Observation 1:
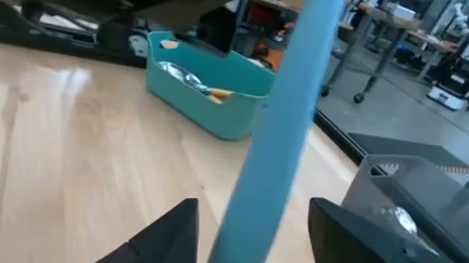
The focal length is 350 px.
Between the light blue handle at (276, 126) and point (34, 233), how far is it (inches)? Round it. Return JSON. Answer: {"answer_in": 10}
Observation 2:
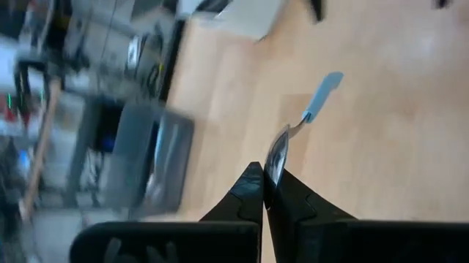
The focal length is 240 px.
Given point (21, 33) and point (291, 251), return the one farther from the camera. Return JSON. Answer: {"answer": "point (21, 33)"}
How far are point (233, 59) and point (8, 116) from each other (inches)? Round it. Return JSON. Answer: {"answer_in": 110}
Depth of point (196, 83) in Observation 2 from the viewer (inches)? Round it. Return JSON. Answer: {"answer_in": 18}
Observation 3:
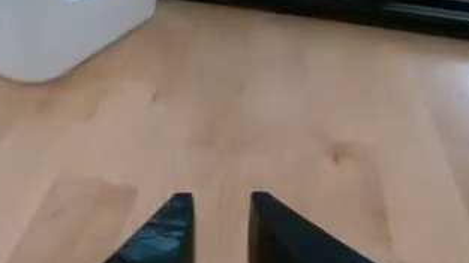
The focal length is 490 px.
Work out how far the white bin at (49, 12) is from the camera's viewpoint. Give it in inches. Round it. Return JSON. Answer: {"answer_in": 12}
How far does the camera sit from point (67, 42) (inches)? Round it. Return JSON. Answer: {"answer_in": 13}
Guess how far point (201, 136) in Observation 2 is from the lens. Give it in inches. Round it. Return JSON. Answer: {"answer_in": 16}
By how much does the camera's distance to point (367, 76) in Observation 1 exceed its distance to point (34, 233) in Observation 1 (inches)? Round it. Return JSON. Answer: {"answer_in": 176}
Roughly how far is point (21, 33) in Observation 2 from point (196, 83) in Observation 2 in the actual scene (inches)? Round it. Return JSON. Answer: {"answer_in": 101}
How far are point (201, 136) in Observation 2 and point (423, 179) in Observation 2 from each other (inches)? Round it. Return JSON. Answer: {"answer_in": 12}
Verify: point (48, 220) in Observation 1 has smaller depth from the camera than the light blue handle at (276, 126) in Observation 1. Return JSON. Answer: {"answer": false}
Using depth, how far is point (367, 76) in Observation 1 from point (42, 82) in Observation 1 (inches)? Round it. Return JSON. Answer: {"answer_in": 188}
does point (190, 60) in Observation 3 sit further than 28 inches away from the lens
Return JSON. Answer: {"answer": false}
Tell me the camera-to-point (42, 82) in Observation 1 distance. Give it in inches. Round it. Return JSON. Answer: {"answer_in": 17}
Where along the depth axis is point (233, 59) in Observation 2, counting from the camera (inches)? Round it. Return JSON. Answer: {"answer_in": 15}
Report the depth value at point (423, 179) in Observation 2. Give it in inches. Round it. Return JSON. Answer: {"answer_in": 7}
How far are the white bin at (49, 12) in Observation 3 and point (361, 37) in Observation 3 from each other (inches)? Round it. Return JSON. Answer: {"answer_in": 12}
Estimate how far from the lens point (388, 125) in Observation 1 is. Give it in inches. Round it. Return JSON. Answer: {"answer_in": 147}
